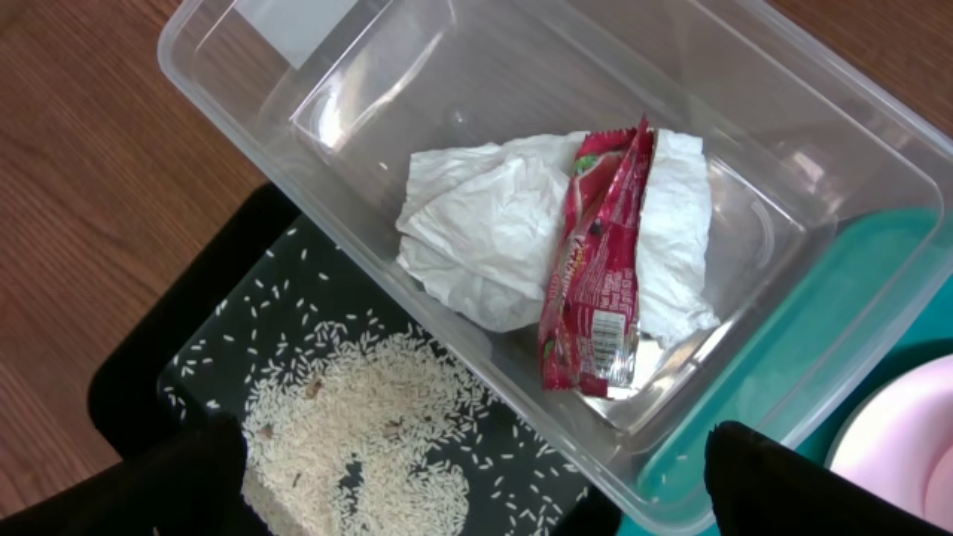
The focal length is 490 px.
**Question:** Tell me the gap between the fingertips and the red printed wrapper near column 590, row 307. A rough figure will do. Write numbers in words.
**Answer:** sixteen centimetres

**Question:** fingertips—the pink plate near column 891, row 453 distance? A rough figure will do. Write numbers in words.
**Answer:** twenty-eight centimetres

